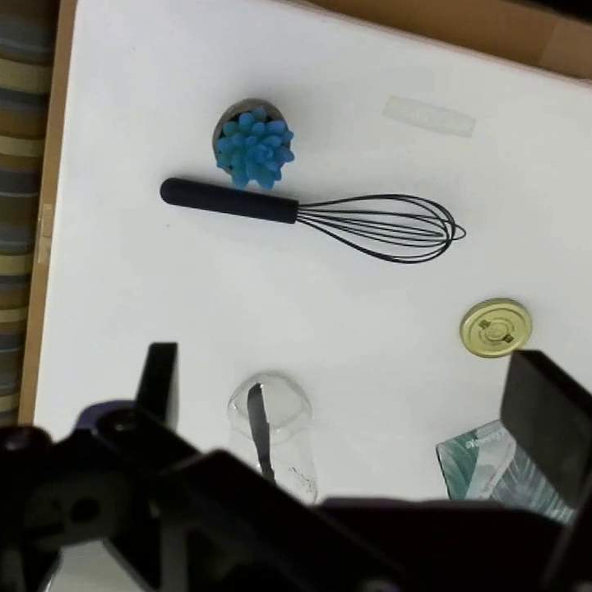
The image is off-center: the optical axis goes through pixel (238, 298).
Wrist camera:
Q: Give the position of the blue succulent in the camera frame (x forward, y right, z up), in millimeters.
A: (457, 15, 121)
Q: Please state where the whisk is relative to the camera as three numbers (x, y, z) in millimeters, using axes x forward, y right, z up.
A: (565, 152, 67)
